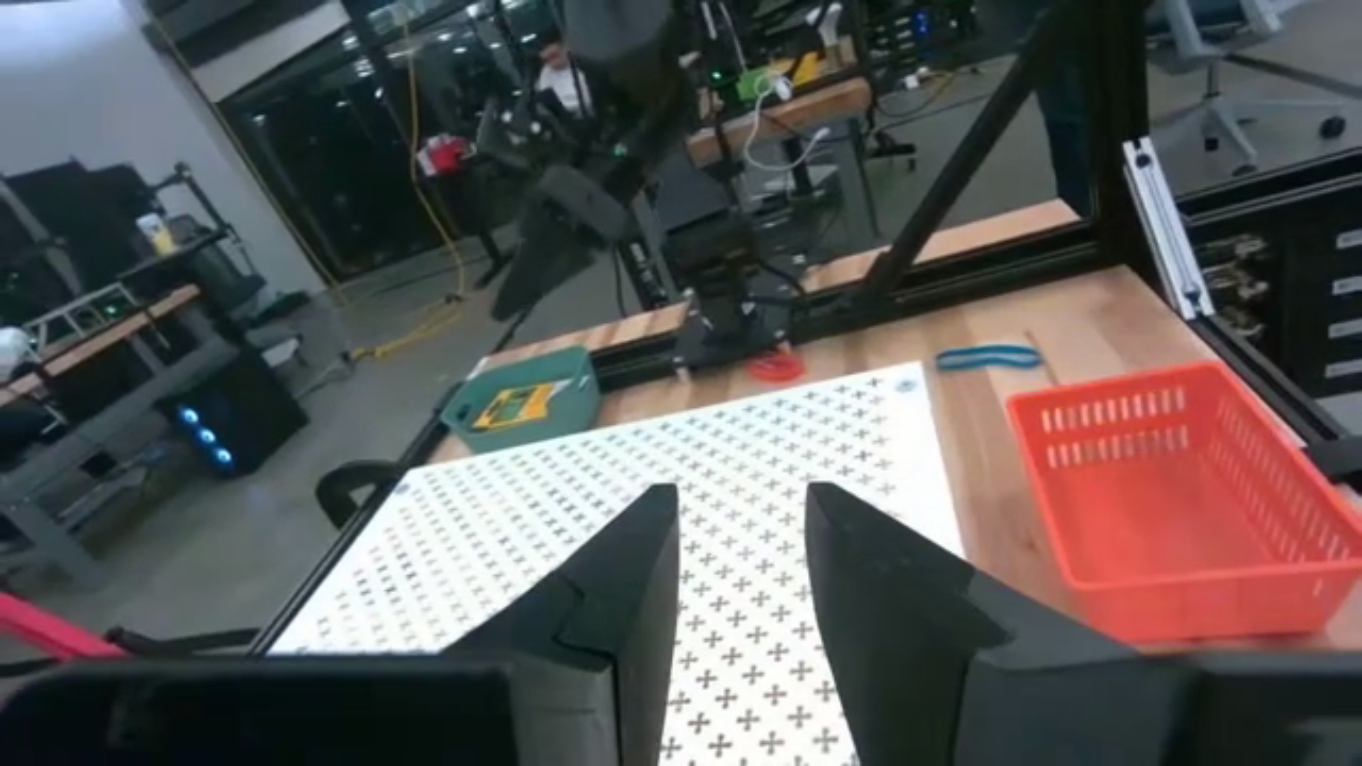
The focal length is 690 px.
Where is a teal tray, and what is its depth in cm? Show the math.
Position in the image: (565, 364)
Opposite edges: (445, 425), (597, 383)
Apparent span = √((597 - 445)² + (425 - 383)²) = 158 px
Actual span ≈ 16.5 cm
Depth = focal length · actual span / apparent span = 690 · 16.5 / 158 = 72.1 cm
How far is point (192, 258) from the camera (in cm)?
366.7
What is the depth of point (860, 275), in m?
0.752
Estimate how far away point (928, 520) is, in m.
0.252
